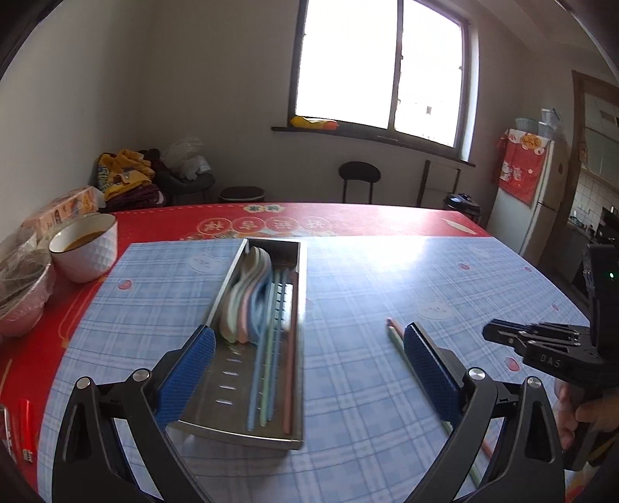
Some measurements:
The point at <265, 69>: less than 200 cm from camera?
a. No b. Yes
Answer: b
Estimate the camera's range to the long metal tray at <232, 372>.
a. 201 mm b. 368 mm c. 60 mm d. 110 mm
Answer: a
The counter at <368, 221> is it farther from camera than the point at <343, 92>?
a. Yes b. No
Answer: b
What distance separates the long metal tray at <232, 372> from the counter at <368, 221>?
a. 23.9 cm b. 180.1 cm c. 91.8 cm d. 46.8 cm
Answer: d
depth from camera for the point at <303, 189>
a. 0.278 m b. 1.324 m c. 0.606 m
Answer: b
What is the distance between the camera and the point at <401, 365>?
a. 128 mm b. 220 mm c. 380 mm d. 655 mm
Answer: b
